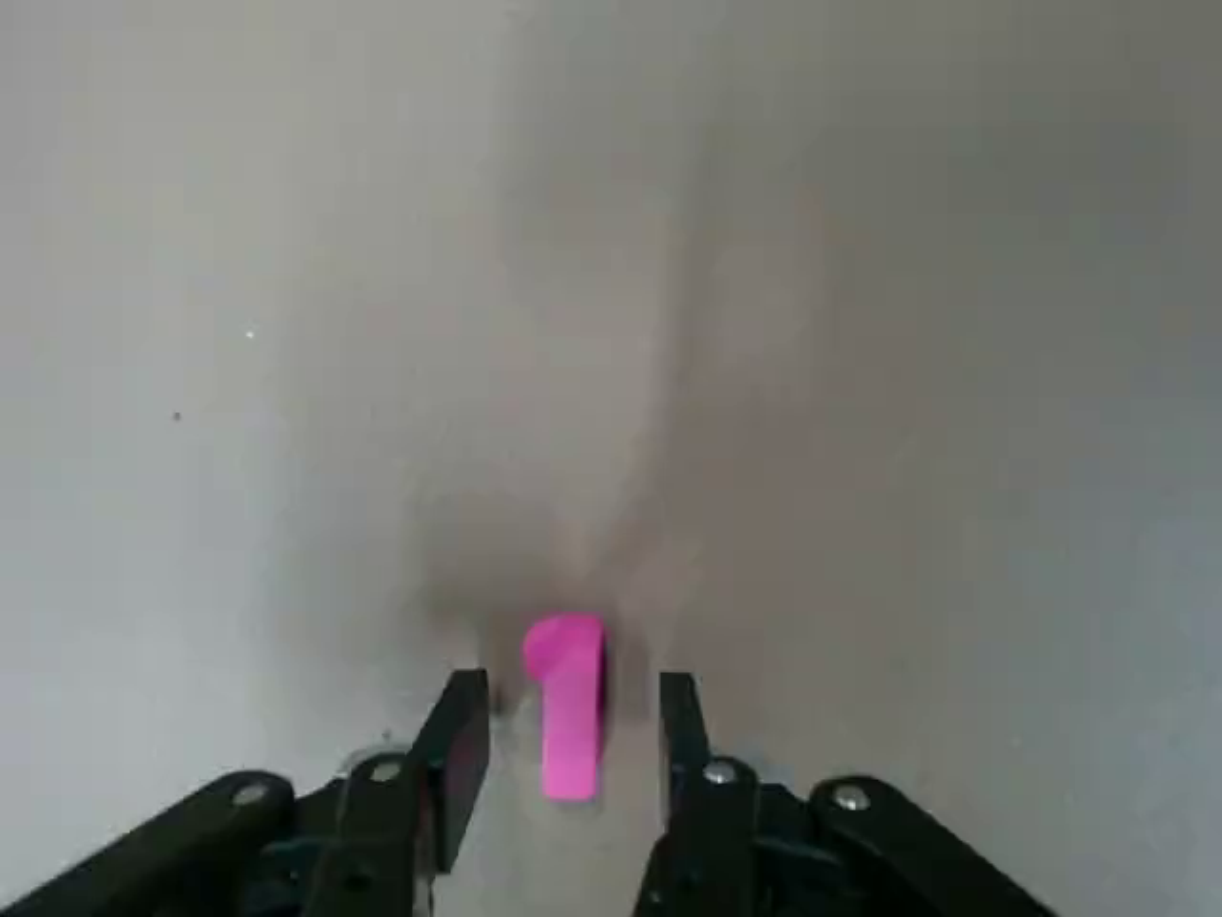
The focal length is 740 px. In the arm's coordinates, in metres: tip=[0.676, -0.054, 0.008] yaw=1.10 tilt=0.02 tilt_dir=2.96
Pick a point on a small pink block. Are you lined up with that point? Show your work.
Small pink block: at (562, 648)
Where the gripper would land: (575, 709)
Offset right in the image ≈ -0.002 m
Offset up in the image ≈ 0.013 m
Image right, in the arm's axes = (cos(yaw), sin(yaw)) = (cos(1.10), sin(1.10)) = (0.454, 0.891)
Image up, in the arm's axes = (-sin(yaw), cos(yaw)) = (-0.891, 0.454)
Move = offset right × image right + offset up × image up = -0.002 × (0.454, 0.891) + 0.013 × (-0.891, 0.454) = (-0.012, 0.004) m
Goal = tip + move = (0.676, -0.054) + (-0.012, 0.004) = (0.664, -0.050) m
Length of the move = √((-0.012)² + 0.004²) = 0.013 m
Lined up (within 0.02 m)? 0.013 < 0.02, so yes
